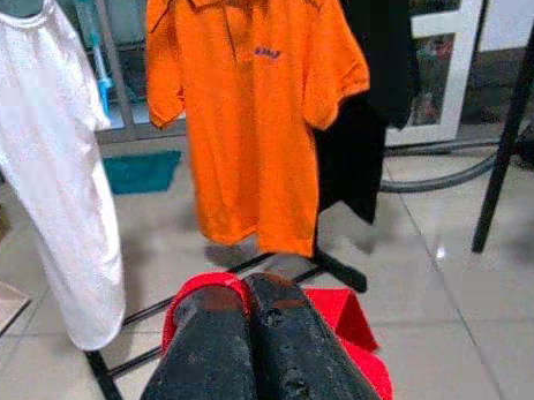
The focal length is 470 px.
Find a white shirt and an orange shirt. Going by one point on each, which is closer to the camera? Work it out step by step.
White shirt: at (37, 140), depth ≈ 76.1 cm
Orange shirt: at (255, 104), depth ≈ 90.7 cm
Comparison: 76.1 < 90.7
Closer to the camera: white shirt
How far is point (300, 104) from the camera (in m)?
0.88
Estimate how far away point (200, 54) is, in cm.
91.2
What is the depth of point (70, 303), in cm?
88.3
